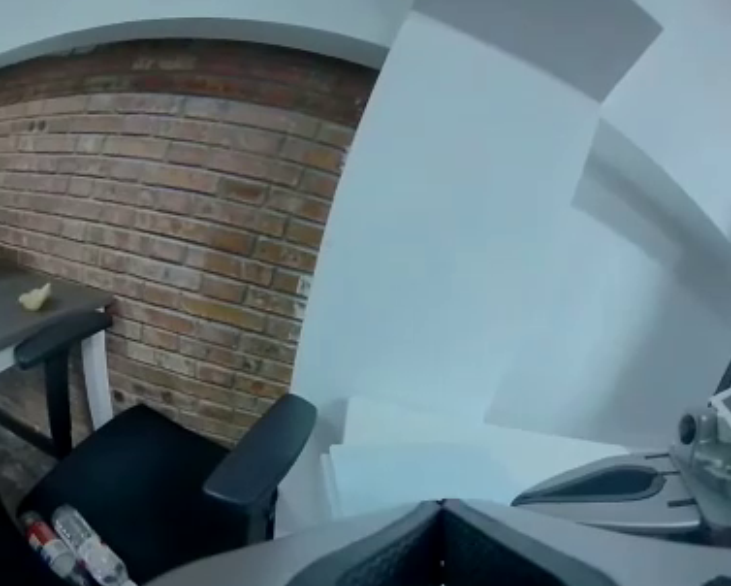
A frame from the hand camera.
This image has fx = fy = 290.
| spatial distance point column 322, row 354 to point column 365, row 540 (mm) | 496 |
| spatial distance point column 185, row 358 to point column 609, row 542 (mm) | 927 |
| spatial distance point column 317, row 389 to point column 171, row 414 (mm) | 578 |
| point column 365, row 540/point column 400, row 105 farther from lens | point column 400, row 105 |
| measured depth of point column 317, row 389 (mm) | 558 |
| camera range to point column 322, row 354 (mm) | 549 |
